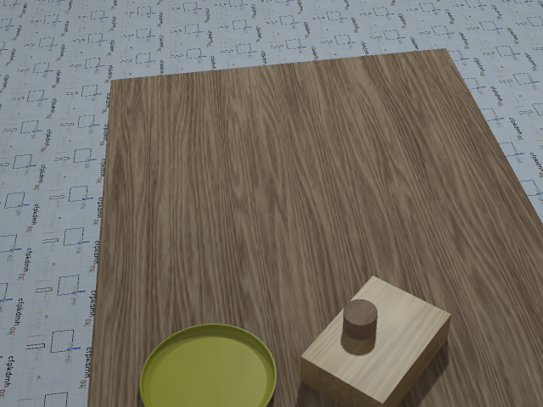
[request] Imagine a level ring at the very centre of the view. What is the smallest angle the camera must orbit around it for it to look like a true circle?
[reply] roughly 49°
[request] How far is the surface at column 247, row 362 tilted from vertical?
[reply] roughly 90°
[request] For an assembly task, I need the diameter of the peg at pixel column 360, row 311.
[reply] roughly 0.033 metres
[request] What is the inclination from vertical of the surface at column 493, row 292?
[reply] roughly 90°
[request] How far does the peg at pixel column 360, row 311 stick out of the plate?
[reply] roughly 0.022 metres
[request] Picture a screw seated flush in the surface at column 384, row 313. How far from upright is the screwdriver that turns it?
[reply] roughly 0°
